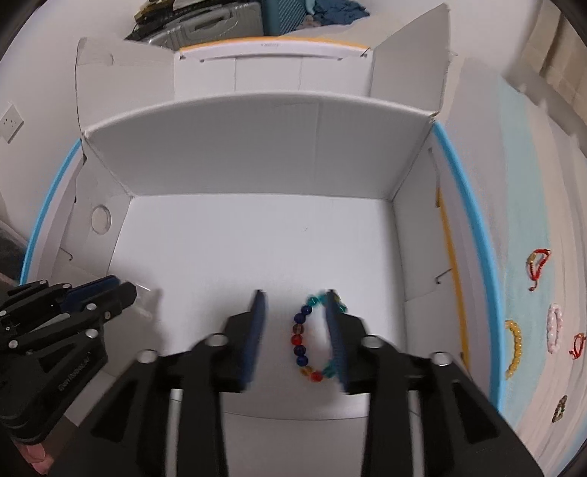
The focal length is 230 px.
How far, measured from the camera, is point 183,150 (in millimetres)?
192

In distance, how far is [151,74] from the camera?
0.242 meters

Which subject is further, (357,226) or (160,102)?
(160,102)

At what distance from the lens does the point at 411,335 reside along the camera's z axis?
175 millimetres

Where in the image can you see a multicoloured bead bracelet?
[310,338]

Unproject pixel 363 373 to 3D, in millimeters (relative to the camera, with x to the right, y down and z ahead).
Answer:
(23, 45, 66)

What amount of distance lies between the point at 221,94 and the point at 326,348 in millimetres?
222

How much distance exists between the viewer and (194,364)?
0.064 metres

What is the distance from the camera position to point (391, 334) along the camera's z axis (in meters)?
0.186

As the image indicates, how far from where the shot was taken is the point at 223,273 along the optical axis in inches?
8.45

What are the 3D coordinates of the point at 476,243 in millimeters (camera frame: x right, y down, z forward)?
(104, 3, 102)

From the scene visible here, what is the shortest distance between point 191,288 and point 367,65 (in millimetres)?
415

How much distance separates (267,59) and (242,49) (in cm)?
4.9

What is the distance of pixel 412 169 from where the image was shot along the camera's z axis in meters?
0.191

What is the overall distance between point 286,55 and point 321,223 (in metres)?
0.293

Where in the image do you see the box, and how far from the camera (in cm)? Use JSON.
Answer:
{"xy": [261, 145], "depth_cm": 19.0}

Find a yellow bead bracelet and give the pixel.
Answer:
(517,347)

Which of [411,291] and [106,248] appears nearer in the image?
[411,291]

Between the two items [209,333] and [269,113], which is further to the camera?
[209,333]

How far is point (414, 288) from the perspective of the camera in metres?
0.184
